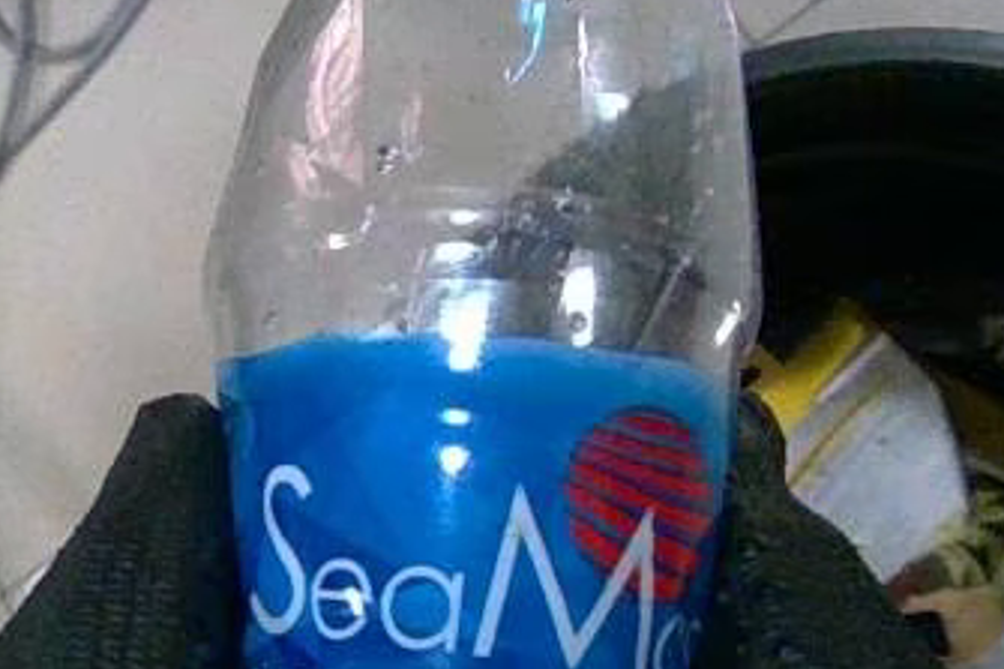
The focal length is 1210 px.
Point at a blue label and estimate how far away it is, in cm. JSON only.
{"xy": [478, 541], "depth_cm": 7.0}
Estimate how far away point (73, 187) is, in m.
0.755
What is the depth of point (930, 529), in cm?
40.8
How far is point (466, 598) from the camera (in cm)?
7.0
